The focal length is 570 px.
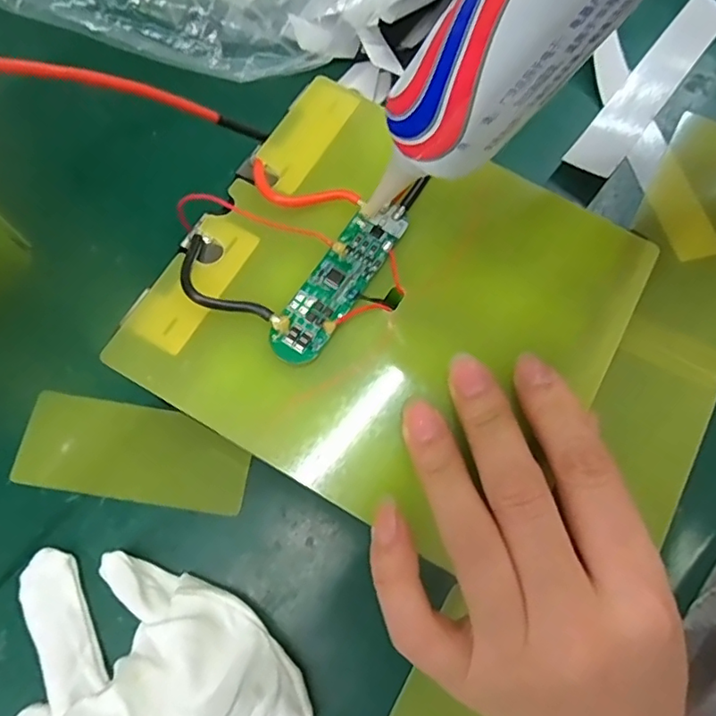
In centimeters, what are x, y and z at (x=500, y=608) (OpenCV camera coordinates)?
(3.7, 6.6, 15.0)

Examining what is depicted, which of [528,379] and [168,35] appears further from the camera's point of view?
[168,35]

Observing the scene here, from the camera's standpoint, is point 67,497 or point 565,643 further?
point 67,497

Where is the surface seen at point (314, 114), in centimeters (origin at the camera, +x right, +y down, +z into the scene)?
(-1.6, -9.1, 21.3)

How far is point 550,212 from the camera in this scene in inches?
8.10

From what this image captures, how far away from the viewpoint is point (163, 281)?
19.0 centimetres

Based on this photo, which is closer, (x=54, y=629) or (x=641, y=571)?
(x=641, y=571)

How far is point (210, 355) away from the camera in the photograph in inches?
7.21

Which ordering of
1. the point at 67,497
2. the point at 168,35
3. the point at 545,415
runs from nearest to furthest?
the point at 545,415 → the point at 67,497 → the point at 168,35

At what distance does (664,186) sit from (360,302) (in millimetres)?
201

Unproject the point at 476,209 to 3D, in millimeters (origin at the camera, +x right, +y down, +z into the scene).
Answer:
(42, -53, 204)

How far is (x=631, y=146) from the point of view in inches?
11.86

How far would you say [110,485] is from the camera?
24.0cm

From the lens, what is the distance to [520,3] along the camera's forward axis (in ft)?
0.349

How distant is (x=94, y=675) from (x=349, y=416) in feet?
0.464

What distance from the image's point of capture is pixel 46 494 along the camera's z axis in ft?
0.792

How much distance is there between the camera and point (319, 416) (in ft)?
0.584

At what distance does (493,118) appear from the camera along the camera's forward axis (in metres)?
0.130

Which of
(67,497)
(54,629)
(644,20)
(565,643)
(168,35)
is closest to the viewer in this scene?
(565,643)

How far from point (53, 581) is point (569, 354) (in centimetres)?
21.2

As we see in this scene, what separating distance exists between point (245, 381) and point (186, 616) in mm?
93

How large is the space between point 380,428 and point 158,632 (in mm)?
114

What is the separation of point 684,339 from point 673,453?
53 millimetres
